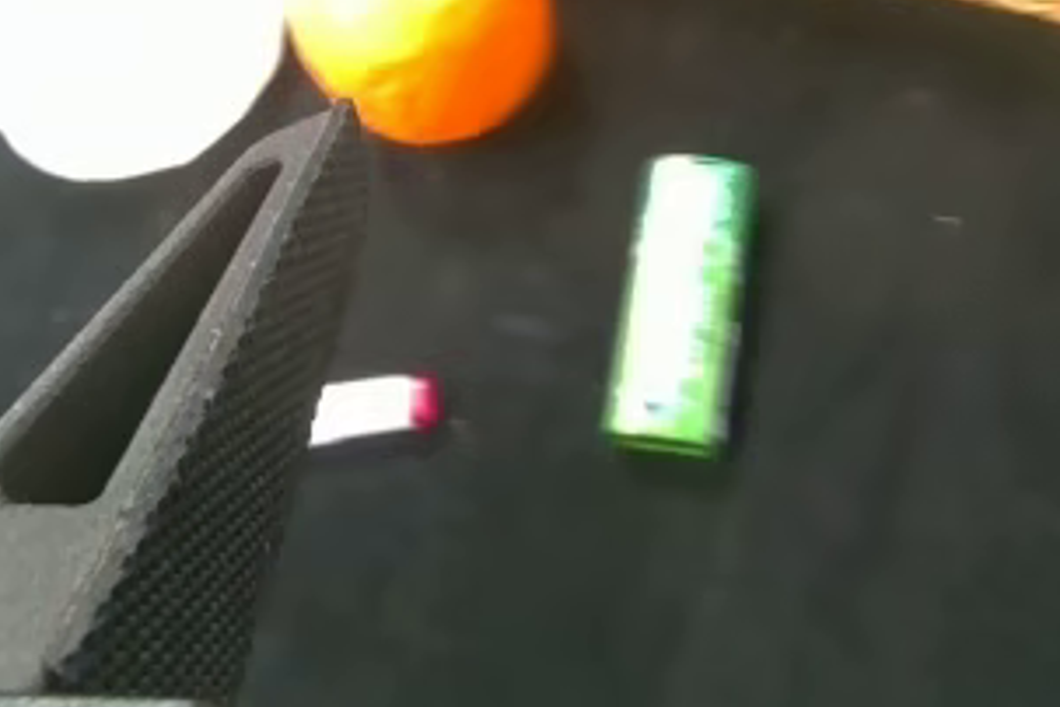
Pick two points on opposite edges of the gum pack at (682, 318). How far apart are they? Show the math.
Real span ≈ 8.4 cm
Edge pixels: (663, 454), (705, 156)
Span in pixels = √((705 − 663)² + (454 − 156)²) = 301 px
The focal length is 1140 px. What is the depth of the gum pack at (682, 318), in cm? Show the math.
Depth = focal length × real span / span in pixels = 1140 × 8.4 / 301 = 31.8 cm
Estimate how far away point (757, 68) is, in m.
0.357
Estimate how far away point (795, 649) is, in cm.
28.9
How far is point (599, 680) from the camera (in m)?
0.292
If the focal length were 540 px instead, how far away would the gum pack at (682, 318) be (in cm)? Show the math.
Depth = focal length × real span / span in pixels = 540 × 8.4 / 301 = 15.1 cm
